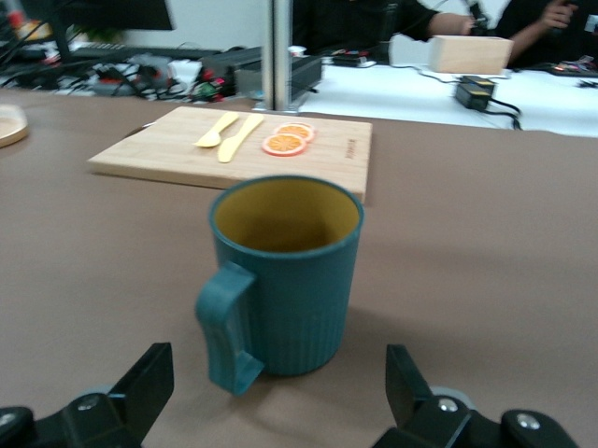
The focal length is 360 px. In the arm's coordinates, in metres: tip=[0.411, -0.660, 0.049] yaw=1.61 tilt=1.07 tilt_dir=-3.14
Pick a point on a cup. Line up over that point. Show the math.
Cup: pixel (280, 285)
Spot straight below the gripper: (278, 423)
Offset right in the picture: about 0.000 m
Offset up in the picture: about 0.025 m
Picture right, in the arm's axes = (cos(yaw), sin(yaw)) = (cos(1.61), sin(1.61)) = (-0.039, 0.999)
Picture up, in the arm's axes = (-sin(yaw), cos(yaw)) = (-0.999, -0.039)
Move = offset right * picture right + offset up * picture up = 0.000 * (-0.039, 0.999) + 0.025 * (-0.999, -0.039) = (-0.025, -0.001) m
Goal = tip + move = (0.411, -0.660) + (-0.025, -0.001) = (0.386, -0.661) m
Distance to move = sqrt((-0.025)^2 + (-0.001)^2) = 0.025 m
Lined up to begin with (within 0.02 m)? 0.025 >= 0.02, so no
